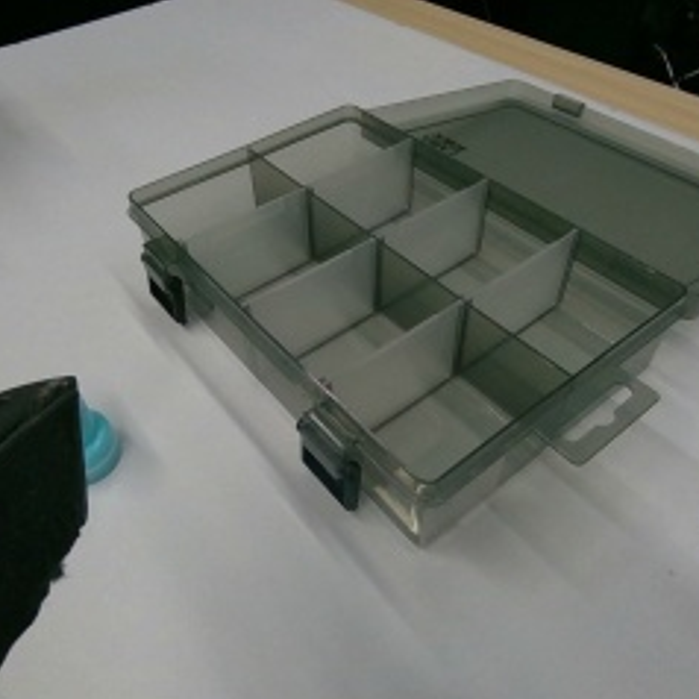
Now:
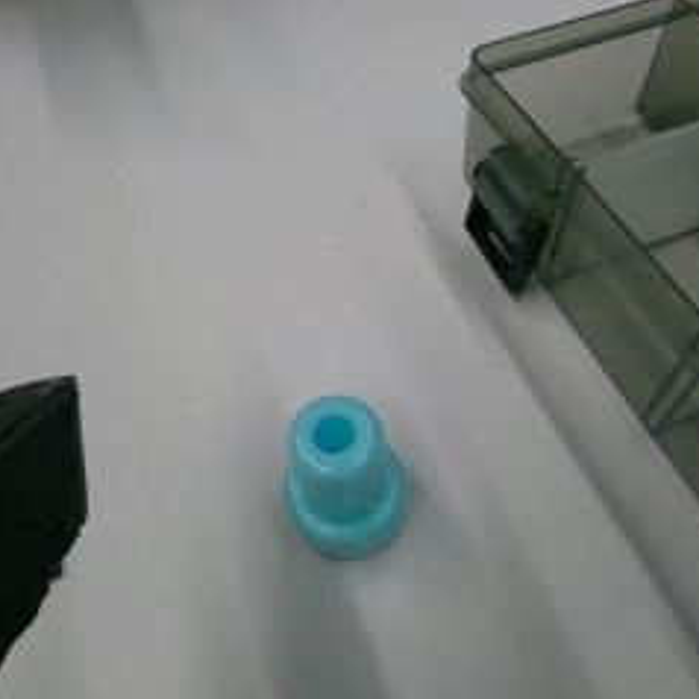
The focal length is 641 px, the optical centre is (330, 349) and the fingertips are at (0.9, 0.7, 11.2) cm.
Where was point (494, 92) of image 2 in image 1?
[145, 217]
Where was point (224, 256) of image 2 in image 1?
out of view
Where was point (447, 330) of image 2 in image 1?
[145, 353]
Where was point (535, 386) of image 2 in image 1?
[199, 372]
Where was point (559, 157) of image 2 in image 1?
[171, 242]
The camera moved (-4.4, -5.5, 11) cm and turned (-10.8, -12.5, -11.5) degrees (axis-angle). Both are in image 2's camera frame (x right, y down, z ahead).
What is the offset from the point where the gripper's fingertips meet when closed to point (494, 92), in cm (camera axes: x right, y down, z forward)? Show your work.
Same point in image 1: (145, 217)
Lens distortion: small
Without the rotation = (145, 217) rotated by (10.8, 12.5, 11.5) degrees = (325, 70)
Parallax in x = 325 - 494 = -169 px
Pixels from centre = 325 - 330 = -5 px
Depth = (focal length * move right - pixels from centre * move ahead) / parallax = (641 * (-4.4) - (-5) * 11) / (-169) = (-2820.4 - (-55)) / (-169) = -2765.4 / (-169) = 16.4 cm
Right of the camera = (x - centre x) * depth / focal length = (494 - 330) * 16.4 / 641 = 4.2 cm
Down from the camera = (y - centre y) * depth / focal length = (92 - 349) * 16.4 / 641 = -6.6 cm
From the fingertips = (right, down, depth) - fingertips = (4.2, -6.6, 16.4) - (0.9, 0.7, 11.2) = (3.3, -7.3, 5.2) cm
Between the fingers? no
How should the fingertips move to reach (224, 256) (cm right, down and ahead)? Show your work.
Same point in image 1: out of view, so can't triangulate
Depth: about 19.3 cm
Right of the camera = (x - centre x) * depth / focal length = (224 - 330) * 19.3 / 641 = -3.2 cm
Down from the camera = (y - centre y) * depth / focal length = (256 - 349) * 19.3 / 641 = -2.8 cm
From the fingertips = (right, down, depth) - fingertips = (-3.2, -2.8, 19.3) - (0.9, 0.7, 11.2) = (-4.1, -3.5, 8.1) cm
Between the fingers? no
